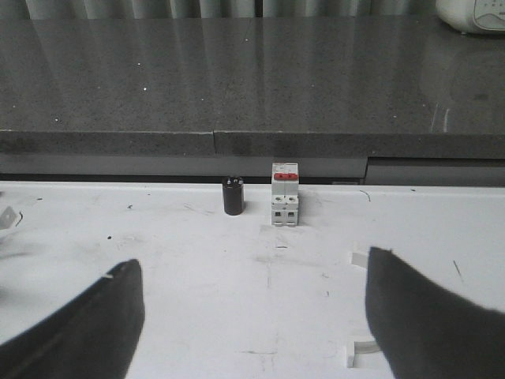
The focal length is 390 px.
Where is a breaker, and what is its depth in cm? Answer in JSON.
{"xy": [285, 173], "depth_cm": 50.7}
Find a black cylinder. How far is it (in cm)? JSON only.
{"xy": [232, 183], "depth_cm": 52.8}
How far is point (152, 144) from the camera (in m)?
0.57
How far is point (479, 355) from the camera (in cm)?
6.5
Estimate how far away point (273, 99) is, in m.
0.63
